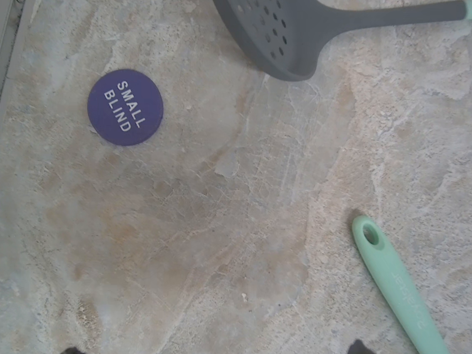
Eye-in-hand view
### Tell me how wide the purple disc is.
I'd put it at 1.9 inches.

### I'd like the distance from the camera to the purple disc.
Approximately 7.0 inches.

